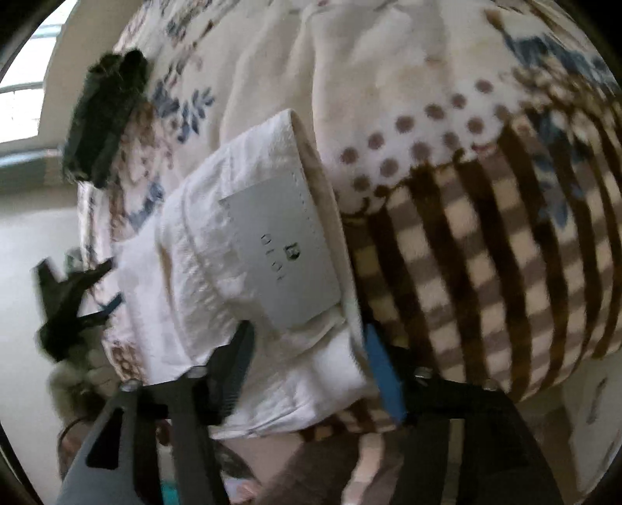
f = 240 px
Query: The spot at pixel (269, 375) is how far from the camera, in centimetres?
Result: Roughly 12.7 cm from the viewpoint.
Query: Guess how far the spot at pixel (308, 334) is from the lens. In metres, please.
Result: Around 0.121 m.
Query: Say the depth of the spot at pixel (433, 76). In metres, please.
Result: Around 0.100 m.
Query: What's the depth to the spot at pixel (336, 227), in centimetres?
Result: It's 11.5 cm away.
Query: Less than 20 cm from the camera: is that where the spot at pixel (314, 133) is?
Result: Yep.
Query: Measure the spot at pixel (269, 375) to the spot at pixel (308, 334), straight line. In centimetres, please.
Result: It comes to 3.6 cm.
